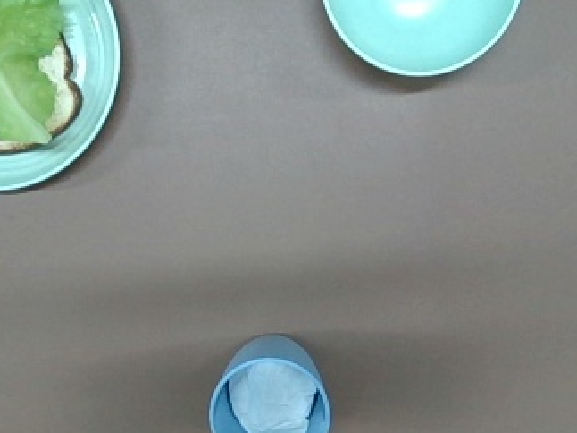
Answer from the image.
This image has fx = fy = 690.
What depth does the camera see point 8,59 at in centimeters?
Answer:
Depth: 48.9 cm.
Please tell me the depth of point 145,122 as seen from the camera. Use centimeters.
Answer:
It's about 52.7 cm away.
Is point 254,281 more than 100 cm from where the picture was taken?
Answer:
no
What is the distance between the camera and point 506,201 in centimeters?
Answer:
Estimated at 53.5 cm.
